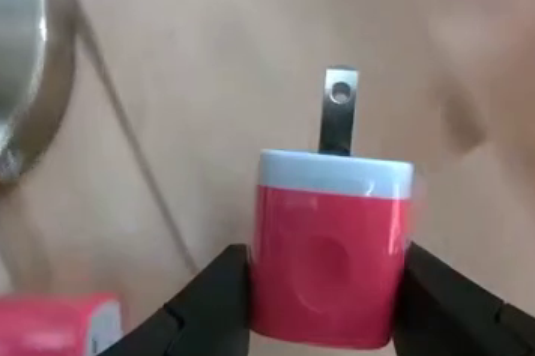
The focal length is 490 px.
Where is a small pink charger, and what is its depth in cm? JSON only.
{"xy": [329, 259], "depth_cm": 9.5}
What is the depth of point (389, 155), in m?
0.144
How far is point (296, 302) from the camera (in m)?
0.097
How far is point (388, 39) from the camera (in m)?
0.146
